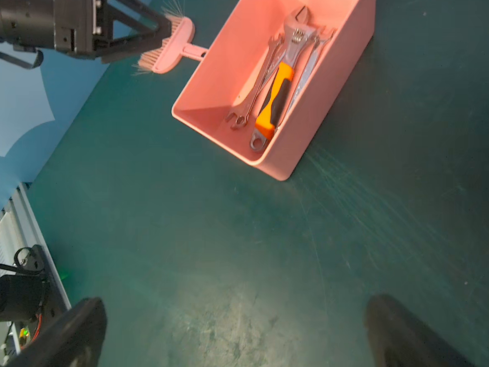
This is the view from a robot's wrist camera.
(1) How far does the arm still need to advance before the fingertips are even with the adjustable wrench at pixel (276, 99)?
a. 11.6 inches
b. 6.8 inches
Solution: a. 11.6 inches
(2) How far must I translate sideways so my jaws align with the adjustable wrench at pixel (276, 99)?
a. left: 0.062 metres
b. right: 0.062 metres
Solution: b. right: 0.062 metres
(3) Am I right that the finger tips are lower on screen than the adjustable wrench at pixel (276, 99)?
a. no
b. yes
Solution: b. yes
